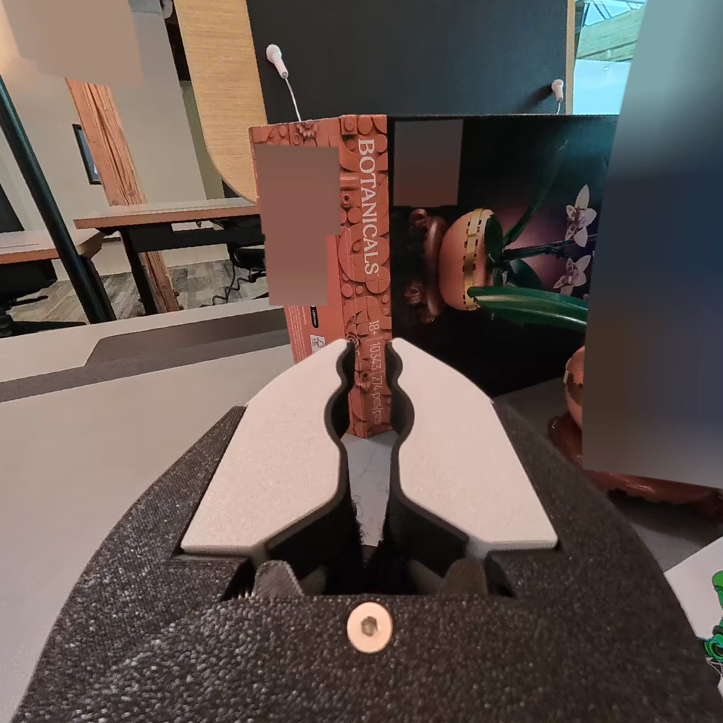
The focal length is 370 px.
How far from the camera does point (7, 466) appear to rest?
10.15 inches

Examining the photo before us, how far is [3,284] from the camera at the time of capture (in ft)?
4.388

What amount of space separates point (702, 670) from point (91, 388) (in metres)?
0.421

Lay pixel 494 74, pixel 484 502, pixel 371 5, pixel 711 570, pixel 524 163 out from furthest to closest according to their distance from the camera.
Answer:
pixel 494 74, pixel 371 5, pixel 524 163, pixel 711 570, pixel 484 502

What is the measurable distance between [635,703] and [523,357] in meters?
0.270

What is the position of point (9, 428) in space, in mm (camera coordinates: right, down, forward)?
(-275, 54, 299)

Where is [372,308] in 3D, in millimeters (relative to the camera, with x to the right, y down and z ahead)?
(7, -31, 223)

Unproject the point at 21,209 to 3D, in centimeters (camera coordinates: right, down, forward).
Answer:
(-428.5, -190.2, 488.0)

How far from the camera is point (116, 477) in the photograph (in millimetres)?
241

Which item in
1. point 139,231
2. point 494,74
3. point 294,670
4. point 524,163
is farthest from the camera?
point 139,231

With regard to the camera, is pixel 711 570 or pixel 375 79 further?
pixel 375 79

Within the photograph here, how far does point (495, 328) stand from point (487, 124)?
125 millimetres

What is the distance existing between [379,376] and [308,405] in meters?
0.151

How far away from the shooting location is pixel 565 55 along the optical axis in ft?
1.138

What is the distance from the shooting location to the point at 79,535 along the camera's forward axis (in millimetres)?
202

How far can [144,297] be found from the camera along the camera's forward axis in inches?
70.00

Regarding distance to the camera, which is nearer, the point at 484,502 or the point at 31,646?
the point at 484,502

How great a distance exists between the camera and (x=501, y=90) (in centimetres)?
33.0

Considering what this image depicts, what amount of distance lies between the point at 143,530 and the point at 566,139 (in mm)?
280

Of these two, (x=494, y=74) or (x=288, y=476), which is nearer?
(x=288, y=476)

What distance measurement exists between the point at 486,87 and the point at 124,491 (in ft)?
1.365

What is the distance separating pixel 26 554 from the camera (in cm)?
19.3

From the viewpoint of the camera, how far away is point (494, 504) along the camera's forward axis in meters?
0.069
